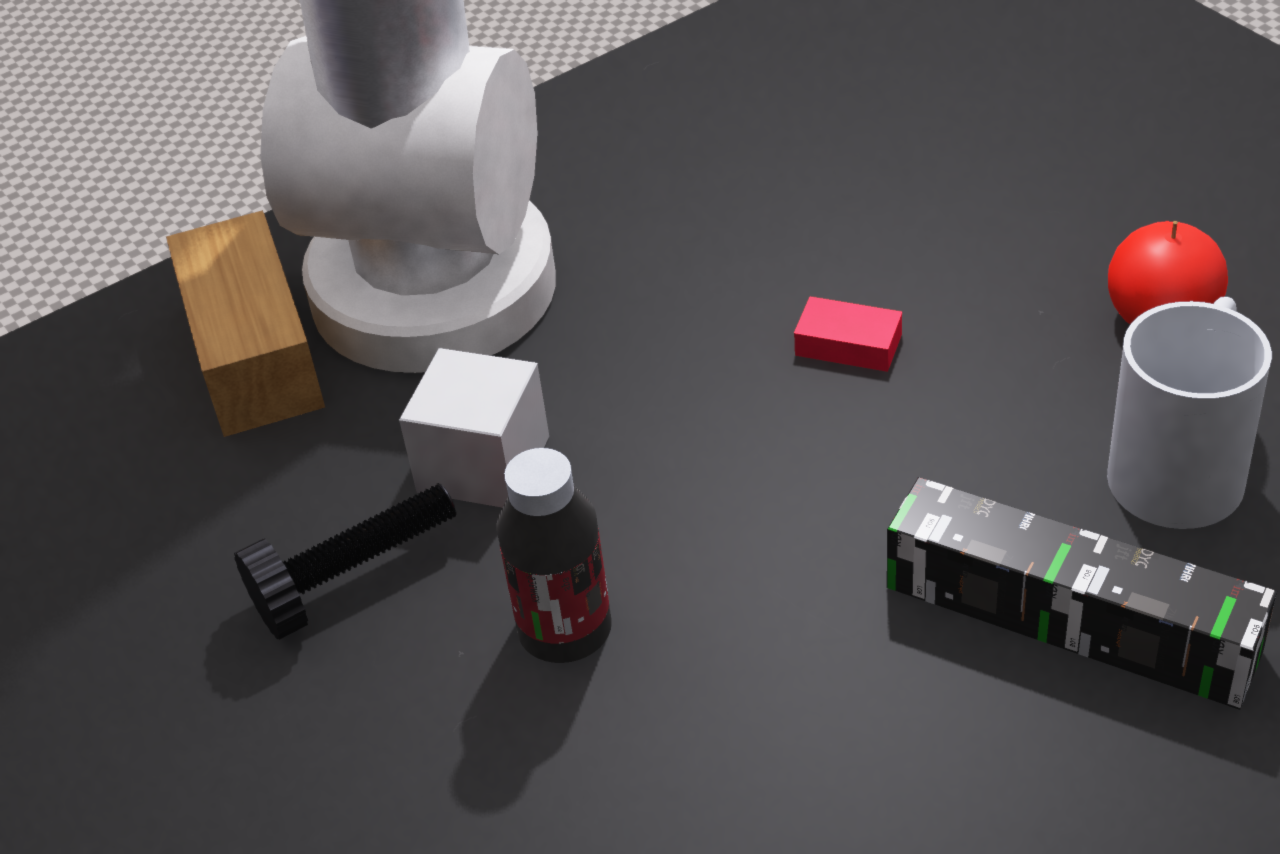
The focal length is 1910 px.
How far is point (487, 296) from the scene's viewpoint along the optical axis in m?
1.064

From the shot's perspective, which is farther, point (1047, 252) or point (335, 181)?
point (1047, 252)

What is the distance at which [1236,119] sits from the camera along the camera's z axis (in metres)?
1.179

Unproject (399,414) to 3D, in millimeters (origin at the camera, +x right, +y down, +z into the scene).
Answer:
(-133, -7, 1053)

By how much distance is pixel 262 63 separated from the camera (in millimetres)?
2747

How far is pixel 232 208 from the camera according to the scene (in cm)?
250.6

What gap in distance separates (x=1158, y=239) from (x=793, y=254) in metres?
0.214

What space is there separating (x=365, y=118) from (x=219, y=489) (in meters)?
0.213

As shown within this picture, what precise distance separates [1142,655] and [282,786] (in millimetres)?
400

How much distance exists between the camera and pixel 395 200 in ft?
3.298

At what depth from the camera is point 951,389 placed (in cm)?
103.1

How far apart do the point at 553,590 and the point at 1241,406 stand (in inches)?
13.09

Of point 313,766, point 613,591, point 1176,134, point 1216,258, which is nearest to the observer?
point 313,766

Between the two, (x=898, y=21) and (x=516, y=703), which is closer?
(x=516, y=703)

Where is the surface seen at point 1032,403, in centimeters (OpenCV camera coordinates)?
(20.9, -1.3, 101.8)

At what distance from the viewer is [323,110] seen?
1001mm

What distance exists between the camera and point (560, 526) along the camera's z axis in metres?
0.863
